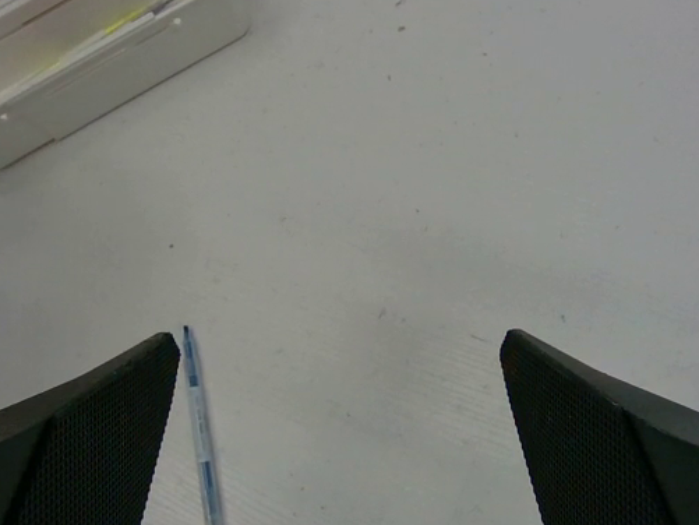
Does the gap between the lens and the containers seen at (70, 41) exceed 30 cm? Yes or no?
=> yes
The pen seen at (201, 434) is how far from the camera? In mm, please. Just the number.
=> 351
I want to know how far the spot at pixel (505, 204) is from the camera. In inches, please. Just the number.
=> 14.5
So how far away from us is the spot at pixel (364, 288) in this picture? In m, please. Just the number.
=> 0.367
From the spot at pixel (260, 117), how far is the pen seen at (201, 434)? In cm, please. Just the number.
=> 24.1
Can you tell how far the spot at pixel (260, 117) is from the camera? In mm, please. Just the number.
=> 433
